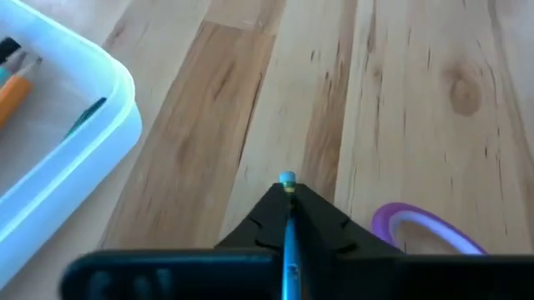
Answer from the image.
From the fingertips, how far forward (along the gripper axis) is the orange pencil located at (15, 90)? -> Approx. 0.005 m.
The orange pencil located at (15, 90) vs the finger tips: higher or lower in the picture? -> Higher.
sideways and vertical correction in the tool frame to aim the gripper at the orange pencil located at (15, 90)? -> Left 0.105 m, then up 0.043 m.
